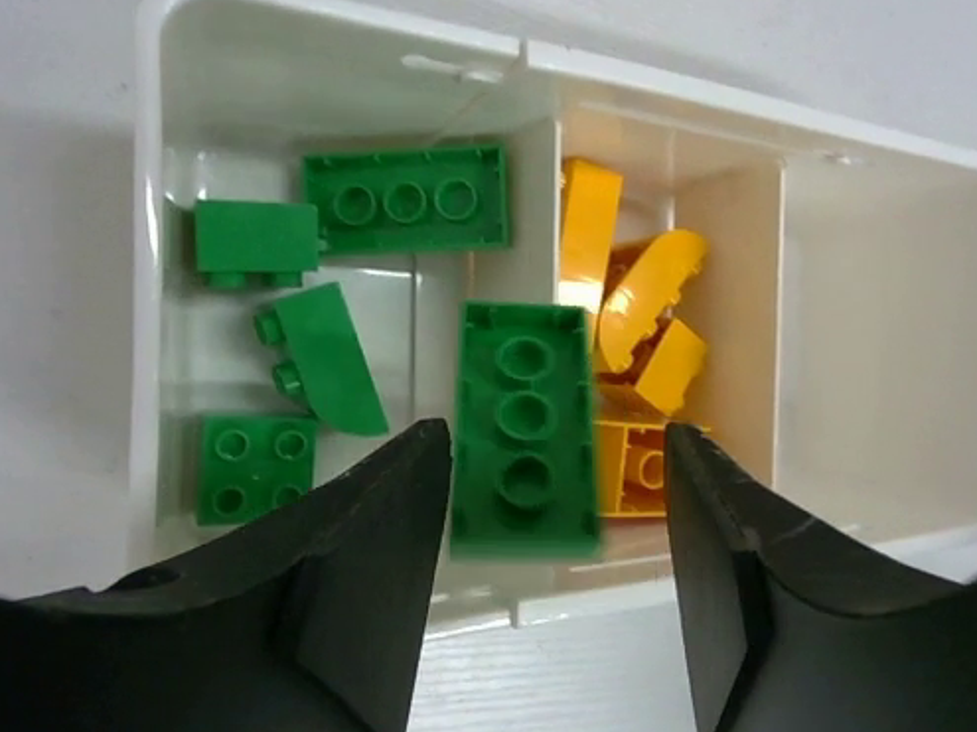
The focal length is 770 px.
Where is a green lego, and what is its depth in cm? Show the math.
Location: (524, 482)
Endpoints: (457, 428), (593, 434)
Size in pixels = √((593 − 457)² + (434 − 428)²) = 136 px
Physical size ≈ 2.7 cm
Depth = focal length × physical size / size in pixels = 770 × 2.7 / 136 = 15.3 cm
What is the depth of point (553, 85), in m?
0.199
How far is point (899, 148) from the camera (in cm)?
25.7
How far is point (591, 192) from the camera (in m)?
0.260
